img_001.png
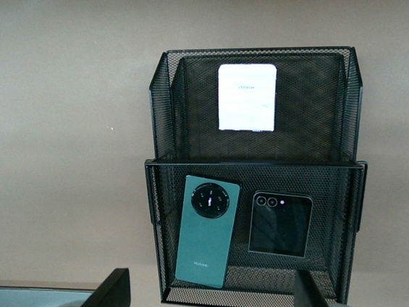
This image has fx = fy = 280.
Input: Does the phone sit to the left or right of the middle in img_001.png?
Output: Right
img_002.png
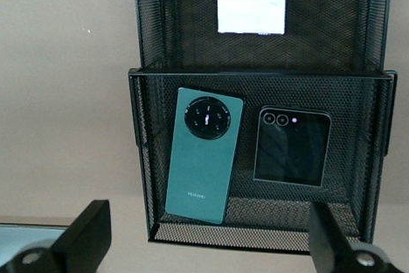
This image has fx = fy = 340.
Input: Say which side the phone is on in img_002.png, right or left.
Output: Right
